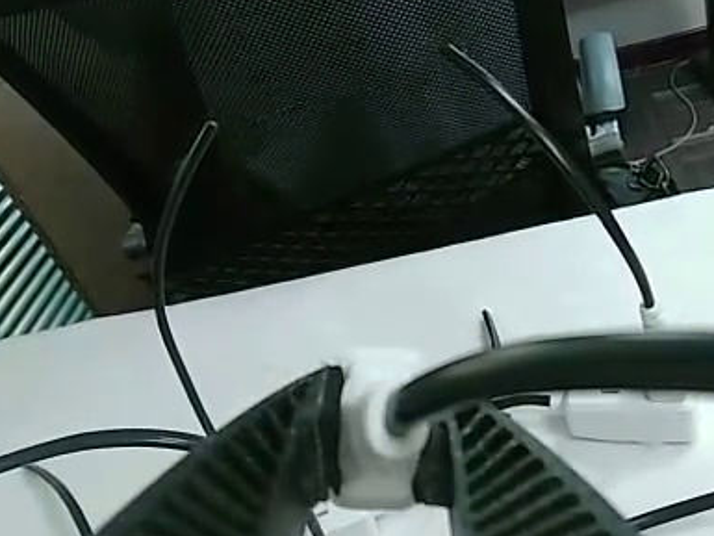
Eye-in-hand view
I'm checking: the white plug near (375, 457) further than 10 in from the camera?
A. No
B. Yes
A. No

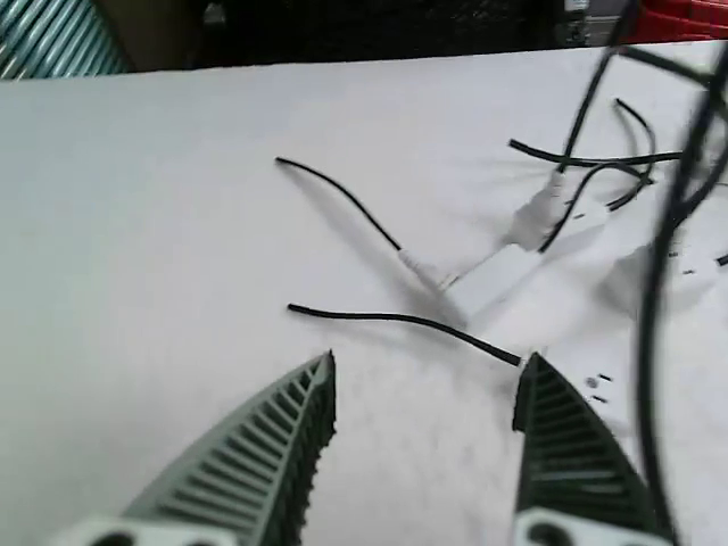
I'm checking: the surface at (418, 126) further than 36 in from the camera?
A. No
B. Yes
A. No

